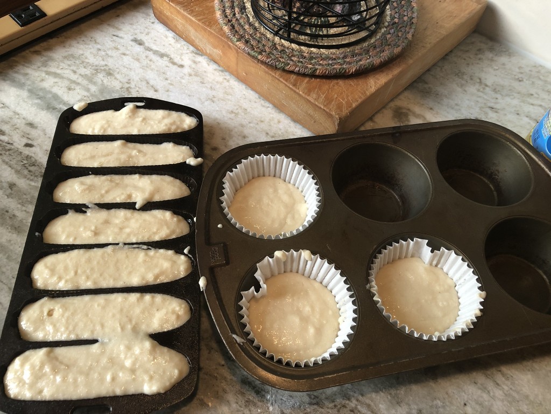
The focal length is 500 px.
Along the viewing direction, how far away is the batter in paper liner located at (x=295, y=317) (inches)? 12.0in.
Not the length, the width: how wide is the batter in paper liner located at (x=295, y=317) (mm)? 56mm.
